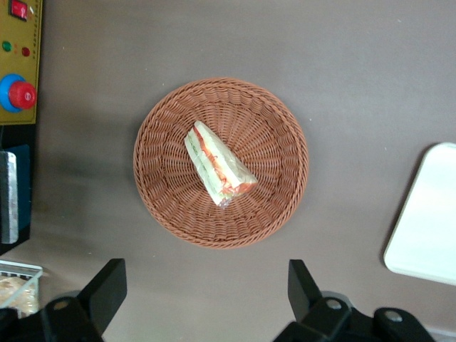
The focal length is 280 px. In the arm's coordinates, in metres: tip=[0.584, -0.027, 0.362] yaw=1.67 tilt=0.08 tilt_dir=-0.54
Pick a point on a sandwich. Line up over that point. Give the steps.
Sandwich: at (217, 164)
Going straight down, the gripper lands at: (228, 172)
Error right in the picture ≈ -0.016 m
Error up in the picture ≈ 0.009 m
Picture right, in the arm's axes = (cos(yaw), sin(yaw)) = (cos(1.67), sin(1.67)) = (-0.099, 0.995)
Picture up, in the arm's axes = (-sin(yaw), cos(yaw)) = (-0.995, -0.099)
Move = error right * picture right + error up * picture up = -0.016 * (-0.099, 0.995) + 0.009 * (-0.995, -0.099) = (-0.007, -0.017) m
Target = tip + move = (0.584, -0.027) + (-0.007, -0.017) = (0.577, -0.044) m
Length of the move = sqrt((-0.007)^2 + (-0.017)^2) = 0.018 m
Lined up before the move (within 0.02 m)? 0.018 < 0.02, so yes
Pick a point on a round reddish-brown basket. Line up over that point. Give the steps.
Round reddish-brown basket: at (274, 138)
Going straight down, the gripper lands at: (228, 172)
Error right in the picture ≈ 0.078 m
Error up in the picture ≈ 0.039 m
Picture right, in the arm's axes = (cos(yaw), sin(yaw)) = (cos(1.67), sin(1.67)) = (-0.099, 0.995)
Picture up, in the arm's axes = (-sin(yaw), cos(yaw)) = (-0.995, -0.099)
Move = error right * picture right + error up * picture up = 0.078 * (-0.099, 0.995) + 0.039 * (-0.995, -0.099) = (-0.047, 0.074) m
Target = tip + move = (0.584, -0.027) + (-0.047, 0.074) = (0.537, 0.047) m
Length of the move = sqrt((-0.047)^2 + 0.074^2) = 0.088 m
Lined up before the move (within 0.02 m)? 0.088 >= 0.02, so no
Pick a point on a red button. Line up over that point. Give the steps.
Red button: at (23, 95)
Going straight down, the gripper lands at: (228, 172)
Error right in the picture ≈ -0.320 m
Error up in the picture ≈ 0.114 m
Picture right, in the arm's axes = (cos(yaw), sin(yaw)) = (cos(1.67), sin(1.67)) = (-0.099, 0.995)
Picture up, in the arm's axes = (-sin(yaw), cos(yaw)) = (-0.995, -0.099)
Move = error right * picture right + error up * picture up = -0.320 * (-0.099, 0.995) + 0.114 * (-0.995, -0.099) = (-0.082, -0.330) m
Target = tip + move = (0.584, -0.027) + (-0.082, -0.330) = (0.502, -0.357) m
Length of the move = sqrt((-0.082)^2 + (-0.330)^2) = 0.340 m
Lined up before the move (within 0.02 m)? 0.340 >= 0.02, so no
